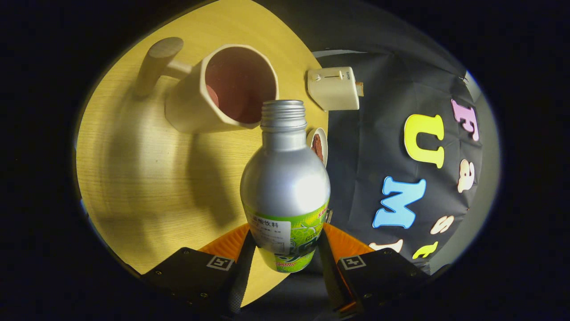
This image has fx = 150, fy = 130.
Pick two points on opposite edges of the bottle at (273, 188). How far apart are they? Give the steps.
True size ≈ 5.8 cm
Edges: (241, 197), (327, 174)
Size in the image = √((327 − 241)² + (197 − 174)²) = 89 px
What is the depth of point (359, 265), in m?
0.06
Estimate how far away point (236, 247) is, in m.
0.09
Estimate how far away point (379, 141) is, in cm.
63.7
